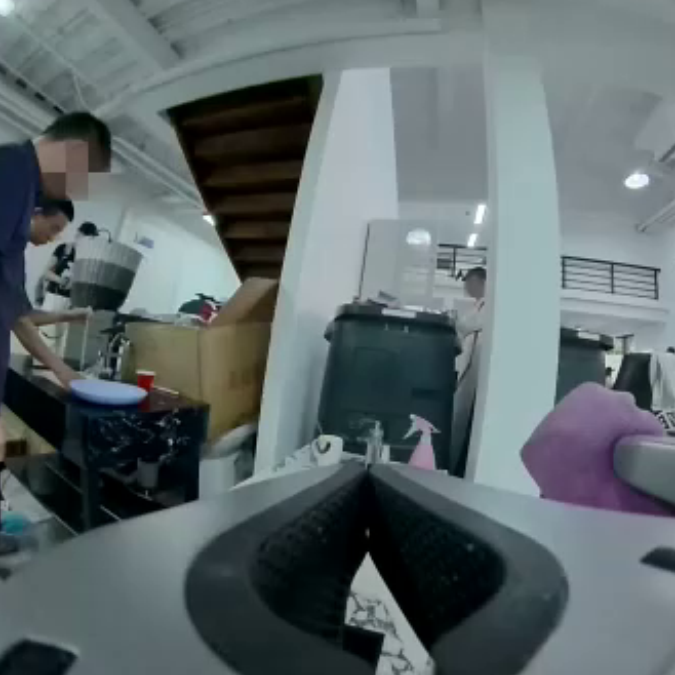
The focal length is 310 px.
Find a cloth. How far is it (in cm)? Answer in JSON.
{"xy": [587, 448], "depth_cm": 14.4}
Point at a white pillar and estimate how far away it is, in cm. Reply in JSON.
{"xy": [501, 282], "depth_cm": 95.0}
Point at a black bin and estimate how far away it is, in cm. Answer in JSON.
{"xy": [386, 372], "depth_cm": 123.5}
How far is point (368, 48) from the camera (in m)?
1.352
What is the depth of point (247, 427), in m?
1.432
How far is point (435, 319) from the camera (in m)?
1.224
